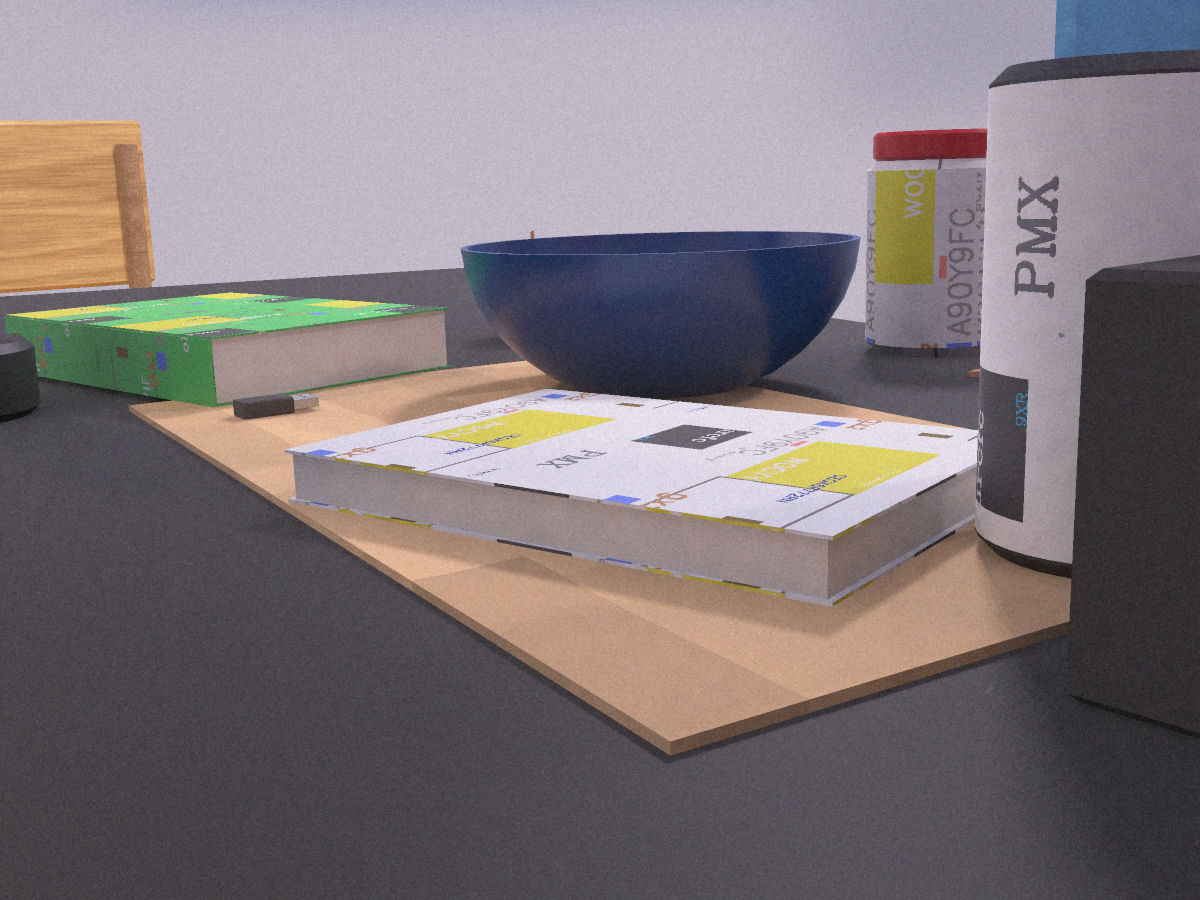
### Which sits in front relative to the camera, the surface at (99,532) or the bowl at pixel (661,305)?
That's the surface at (99,532).

### Estimate the camera's range to the surface at (858,594).
Roughly 30.6cm from the viewpoint.

### What's the depth to the plug at pixel (272,405)?
That's 56.3cm.

### Which is further into the scene, the book at pixel (233,345) or the surface at (284,849)?
The book at pixel (233,345) is more distant.

